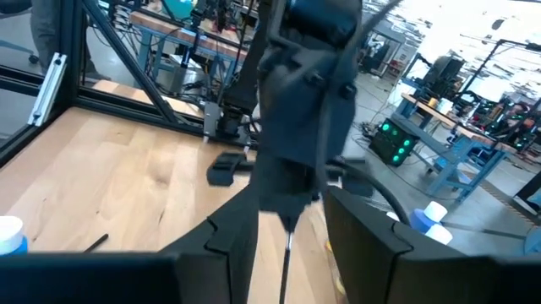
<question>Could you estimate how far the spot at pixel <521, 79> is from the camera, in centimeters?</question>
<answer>321.8 centimeters</answer>
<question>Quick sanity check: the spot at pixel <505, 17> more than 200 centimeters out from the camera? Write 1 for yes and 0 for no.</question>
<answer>1</answer>
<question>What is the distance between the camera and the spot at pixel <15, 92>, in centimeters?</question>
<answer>56.6 centimeters</answer>
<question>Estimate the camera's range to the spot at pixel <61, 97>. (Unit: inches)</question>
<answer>22.6 inches</answer>
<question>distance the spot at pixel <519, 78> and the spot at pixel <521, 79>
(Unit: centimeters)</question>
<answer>3.7 centimeters</answer>
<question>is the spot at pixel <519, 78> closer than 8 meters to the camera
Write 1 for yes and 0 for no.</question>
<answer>1</answer>
